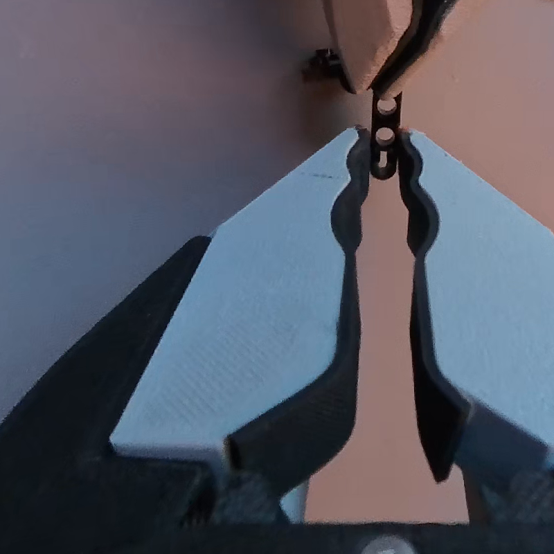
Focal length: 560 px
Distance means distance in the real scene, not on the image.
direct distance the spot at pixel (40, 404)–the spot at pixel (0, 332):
11.5cm.
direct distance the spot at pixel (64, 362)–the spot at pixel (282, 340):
2.9cm.
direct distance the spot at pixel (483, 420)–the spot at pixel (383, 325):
11.4cm.
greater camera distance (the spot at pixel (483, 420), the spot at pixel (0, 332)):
The spot at pixel (0, 332).
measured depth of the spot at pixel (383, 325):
18.1cm.
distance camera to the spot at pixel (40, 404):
7.8cm.
